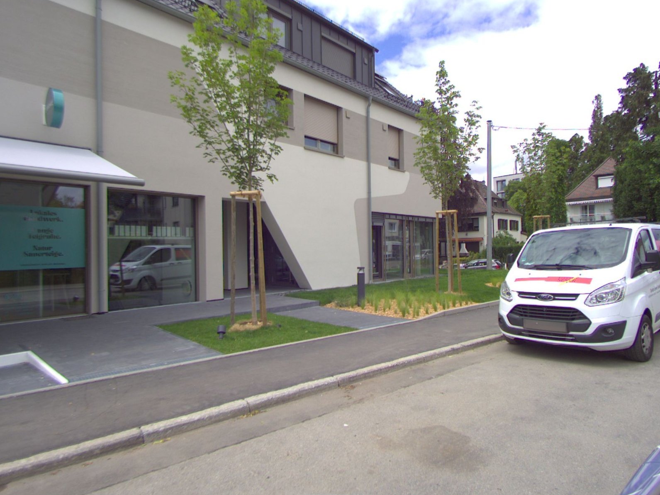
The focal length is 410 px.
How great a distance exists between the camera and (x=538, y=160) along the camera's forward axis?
1693 centimetres

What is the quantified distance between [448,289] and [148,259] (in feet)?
38.8

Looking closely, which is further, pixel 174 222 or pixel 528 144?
pixel 528 144

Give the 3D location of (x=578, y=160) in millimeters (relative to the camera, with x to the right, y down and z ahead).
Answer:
(43681, -14697, 71079)

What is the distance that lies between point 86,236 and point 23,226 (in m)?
1.09

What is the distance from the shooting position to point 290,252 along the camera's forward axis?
13.0m

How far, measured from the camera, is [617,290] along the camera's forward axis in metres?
5.44

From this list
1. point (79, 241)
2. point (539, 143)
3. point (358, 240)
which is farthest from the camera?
point (539, 143)

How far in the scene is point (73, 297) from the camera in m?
9.81

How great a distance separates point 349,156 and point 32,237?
9765 millimetres

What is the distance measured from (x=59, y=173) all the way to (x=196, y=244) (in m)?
5.14

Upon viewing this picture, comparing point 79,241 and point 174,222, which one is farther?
point 174,222

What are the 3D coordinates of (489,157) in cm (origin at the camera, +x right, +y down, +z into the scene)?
(918, -500, 2342)

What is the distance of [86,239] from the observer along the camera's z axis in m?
8.93

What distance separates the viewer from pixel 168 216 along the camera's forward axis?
1224 cm

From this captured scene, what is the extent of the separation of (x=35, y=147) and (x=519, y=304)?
859 cm

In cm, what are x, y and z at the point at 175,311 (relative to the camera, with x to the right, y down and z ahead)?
(-329, 132, 892)

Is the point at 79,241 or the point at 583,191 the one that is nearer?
the point at 79,241

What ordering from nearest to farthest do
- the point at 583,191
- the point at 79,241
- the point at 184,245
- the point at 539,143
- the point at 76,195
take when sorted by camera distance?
the point at 79,241
the point at 76,195
the point at 184,245
the point at 539,143
the point at 583,191

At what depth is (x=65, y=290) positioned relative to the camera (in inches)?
388

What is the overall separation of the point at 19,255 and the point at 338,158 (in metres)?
9.43

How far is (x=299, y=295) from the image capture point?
11.4 m

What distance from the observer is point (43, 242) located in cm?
839
